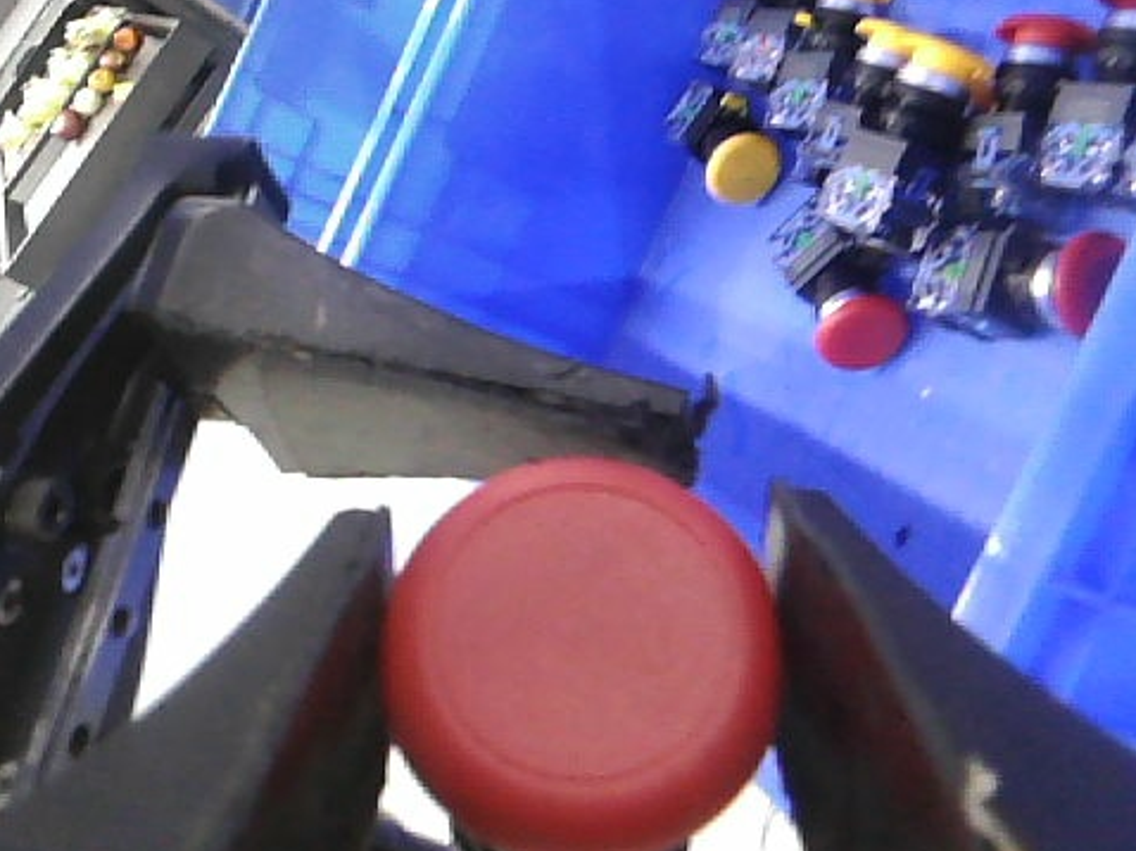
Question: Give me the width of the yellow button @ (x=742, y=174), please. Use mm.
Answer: 37 mm

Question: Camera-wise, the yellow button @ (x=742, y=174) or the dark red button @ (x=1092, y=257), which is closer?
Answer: the dark red button

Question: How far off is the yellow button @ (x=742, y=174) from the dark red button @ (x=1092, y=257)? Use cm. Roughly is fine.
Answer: 21 cm

